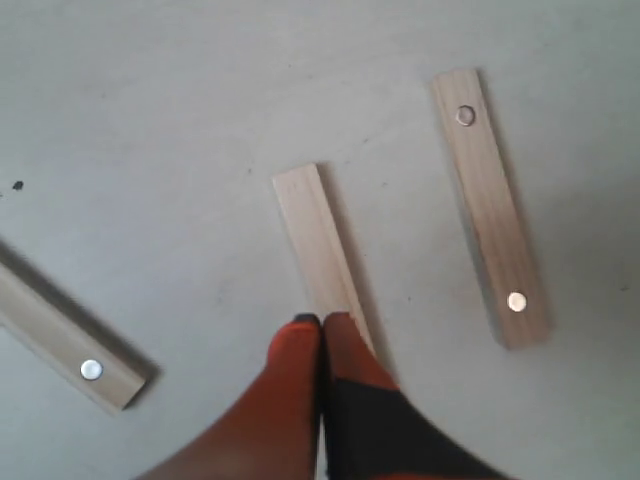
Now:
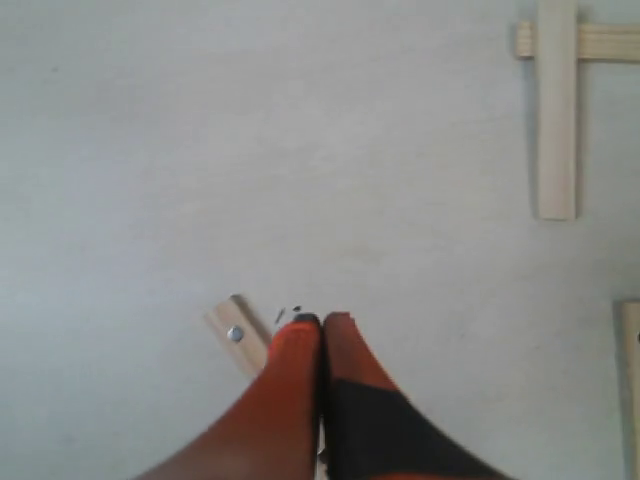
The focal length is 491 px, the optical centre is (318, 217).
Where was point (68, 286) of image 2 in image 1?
out of view
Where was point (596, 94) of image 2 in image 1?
out of view
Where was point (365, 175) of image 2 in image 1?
out of view
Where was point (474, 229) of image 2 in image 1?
[239, 19]
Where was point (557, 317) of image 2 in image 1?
[367, 111]
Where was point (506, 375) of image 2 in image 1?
[319, 198]
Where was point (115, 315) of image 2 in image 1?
out of view
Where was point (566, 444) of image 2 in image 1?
[410, 264]
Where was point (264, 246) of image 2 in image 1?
out of view
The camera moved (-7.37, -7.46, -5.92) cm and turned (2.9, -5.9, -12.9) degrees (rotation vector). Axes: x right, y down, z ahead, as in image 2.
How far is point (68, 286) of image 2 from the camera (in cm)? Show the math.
Match in image 1: out of view, so can't triangulate
Depth by eye ≈ 25.8 cm
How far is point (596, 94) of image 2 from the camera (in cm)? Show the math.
Match in image 1: out of view, so can't triangulate
Depth by eye ≈ 25.4 cm
